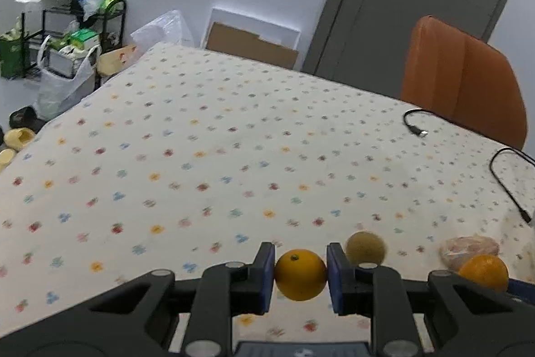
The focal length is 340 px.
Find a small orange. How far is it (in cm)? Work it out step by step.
Location: (301, 274)
Endpoints: (300, 249), (300, 301)
Size in pixels = 301 - 249 = 52 px
Physical size ≈ 2.1 cm
Distance = focal length × physical size / size in pixels = 340 × 2.1 / 52 = 13.7 cm
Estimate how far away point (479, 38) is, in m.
1.566
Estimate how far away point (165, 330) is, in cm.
7.8
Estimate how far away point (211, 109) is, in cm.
33.7
